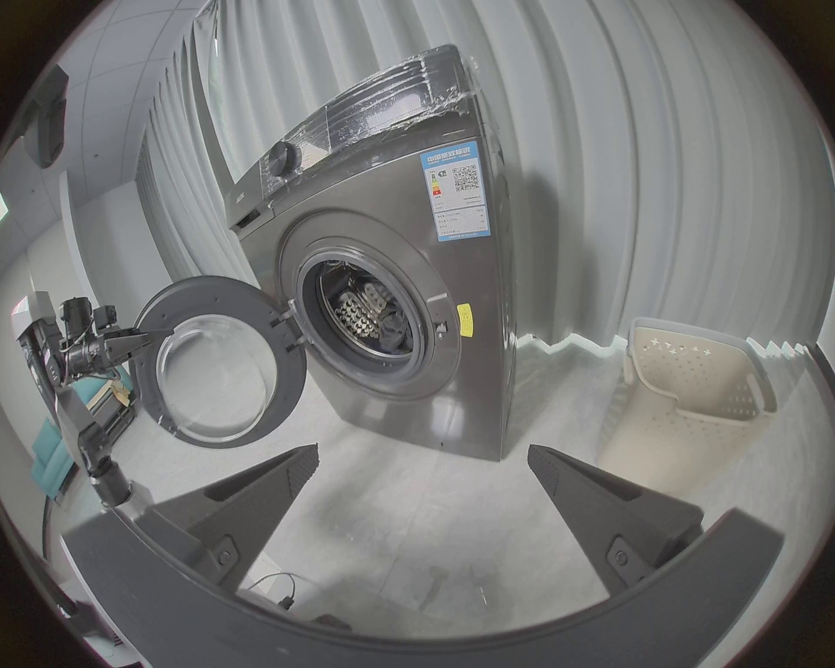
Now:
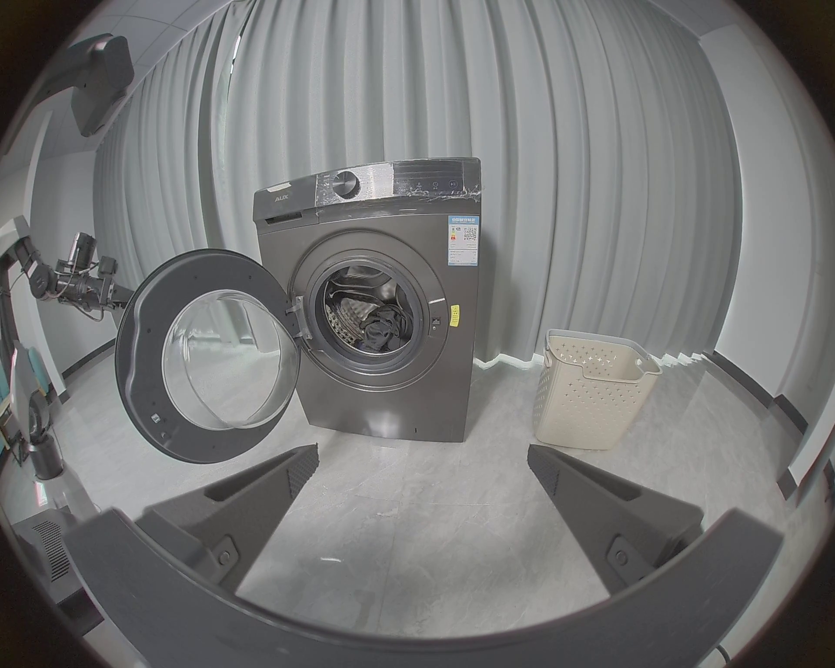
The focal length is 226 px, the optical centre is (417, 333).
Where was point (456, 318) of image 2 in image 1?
[468, 323]
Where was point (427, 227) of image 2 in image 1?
[393, 184]
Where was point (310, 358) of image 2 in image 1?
[321, 362]
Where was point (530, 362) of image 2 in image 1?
[610, 348]
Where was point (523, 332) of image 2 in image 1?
[602, 308]
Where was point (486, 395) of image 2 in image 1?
[545, 394]
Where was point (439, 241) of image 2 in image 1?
[417, 203]
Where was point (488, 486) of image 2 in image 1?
[516, 526]
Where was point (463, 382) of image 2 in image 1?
[492, 405]
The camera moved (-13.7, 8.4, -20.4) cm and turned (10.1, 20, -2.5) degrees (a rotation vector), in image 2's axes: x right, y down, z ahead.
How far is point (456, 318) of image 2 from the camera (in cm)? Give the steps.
Same point in image 1: (468, 323)
Lens distortion: small
Corrected for the turn = (468, 323) rotated by (-10.1, -20, 2.5) degrees = (388, 364)
Parallax in x = 388 − 456 = -68 px
Pixels from centre = 388 − 417 = -29 px
Depth = (focal length × move right − pixels from centre × move ahead) / parallax = (226 × (-13.7) − (-29) × (-20.4)) / (-68) = (-3096.2 − 591.6) / (-68) = -3687.8 / (-68) = 54.2 cm
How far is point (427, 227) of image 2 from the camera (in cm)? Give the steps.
Same point in image 1: (393, 184)
Lens distortion: too large to triangulate
Depth by eye ≈ 46.5 cm
